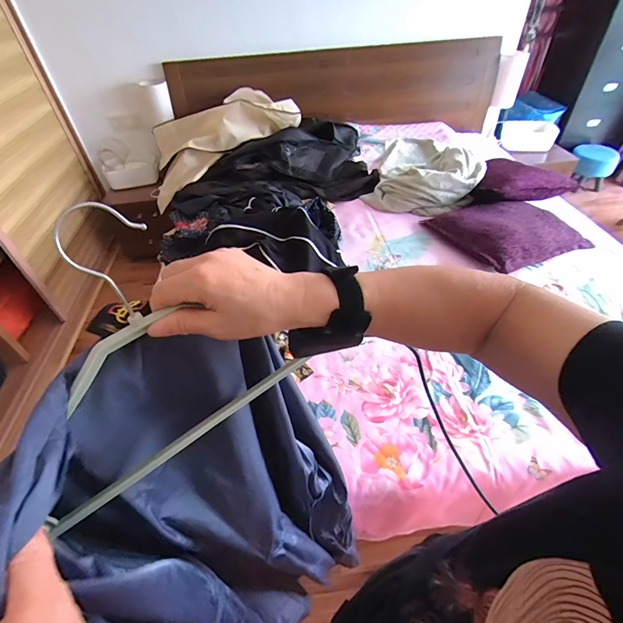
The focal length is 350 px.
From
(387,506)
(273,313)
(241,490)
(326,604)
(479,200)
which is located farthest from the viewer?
(479,200)

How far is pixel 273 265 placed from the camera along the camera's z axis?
116.6cm

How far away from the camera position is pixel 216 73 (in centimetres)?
179.9

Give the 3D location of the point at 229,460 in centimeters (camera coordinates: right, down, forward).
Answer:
(-9.0, 16.4, 38.8)

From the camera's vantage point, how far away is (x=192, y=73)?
68.71 inches

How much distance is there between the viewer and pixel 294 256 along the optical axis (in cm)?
123.4

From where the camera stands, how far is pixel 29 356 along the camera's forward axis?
158.4cm

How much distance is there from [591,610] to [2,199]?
214.8 centimetres

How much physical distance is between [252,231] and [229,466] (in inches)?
38.52

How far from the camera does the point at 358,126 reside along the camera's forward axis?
1867 mm

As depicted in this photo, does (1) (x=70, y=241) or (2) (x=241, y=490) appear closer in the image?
(2) (x=241, y=490)

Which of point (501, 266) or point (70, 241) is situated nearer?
point (501, 266)

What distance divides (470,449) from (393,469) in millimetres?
181

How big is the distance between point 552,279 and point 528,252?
0.117 metres

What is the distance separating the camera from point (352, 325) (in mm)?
295

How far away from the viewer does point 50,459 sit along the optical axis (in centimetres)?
21.5

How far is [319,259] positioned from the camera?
1.210 m

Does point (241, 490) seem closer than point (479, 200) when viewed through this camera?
Yes

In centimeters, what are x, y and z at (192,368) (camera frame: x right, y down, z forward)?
(-10.9, 5.2, 32.4)

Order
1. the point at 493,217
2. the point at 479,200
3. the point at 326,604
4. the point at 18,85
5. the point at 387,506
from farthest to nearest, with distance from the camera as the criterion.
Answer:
the point at 18,85 > the point at 479,200 > the point at 493,217 > the point at 326,604 > the point at 387,506

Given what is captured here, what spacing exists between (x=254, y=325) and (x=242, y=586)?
607 millimetres

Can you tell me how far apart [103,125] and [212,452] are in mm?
2187

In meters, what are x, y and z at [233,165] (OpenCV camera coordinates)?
(-0.376, -0.700, 1.695)
